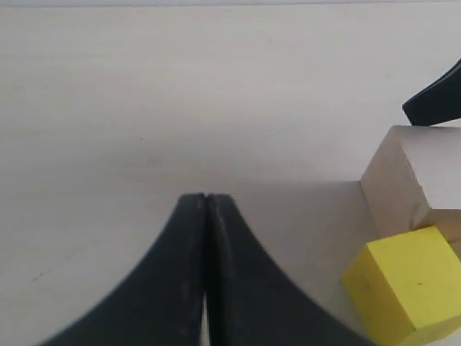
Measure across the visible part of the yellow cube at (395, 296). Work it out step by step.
Physical span ≈ 8.0 cm
Endpoints: (361, 318), (457, 257)
Span in the image = √((457 − 361)² + (318 − 257)²) = 114 px
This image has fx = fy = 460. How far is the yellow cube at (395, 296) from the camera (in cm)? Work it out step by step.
Depth = focal length × physical span ÷ span in the image = 460 × 8.0 ÷ 114 = 32.3 cm
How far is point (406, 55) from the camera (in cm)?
59.0
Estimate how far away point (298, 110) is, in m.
0.499
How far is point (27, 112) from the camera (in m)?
0.454
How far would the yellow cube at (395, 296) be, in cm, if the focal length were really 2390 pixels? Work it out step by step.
Depth = focal length × physical span ÷ span in the image = 2390 × 8.0 ÷ 114 = 167.7 cm
